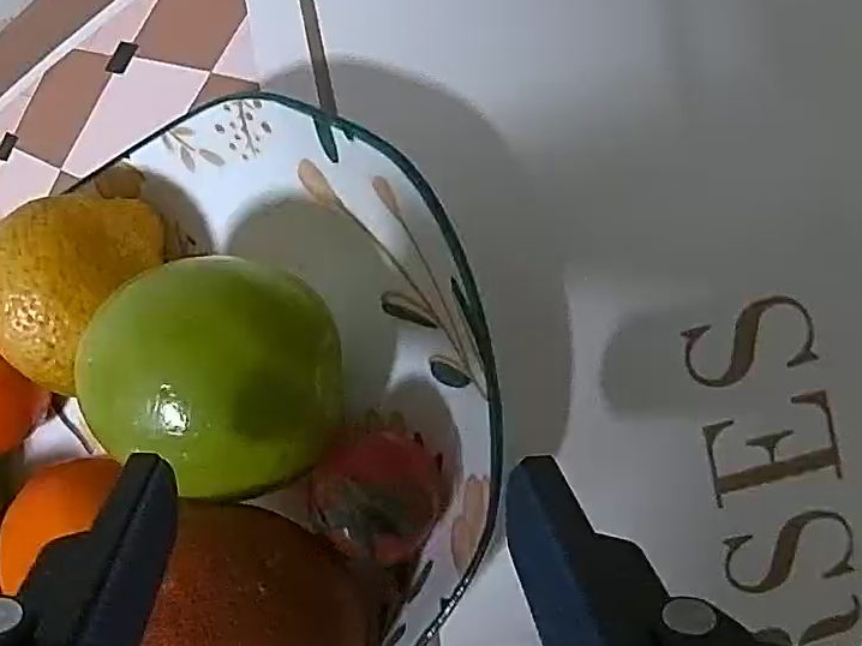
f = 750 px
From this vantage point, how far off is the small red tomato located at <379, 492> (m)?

0.144

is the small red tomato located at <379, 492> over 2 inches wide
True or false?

false

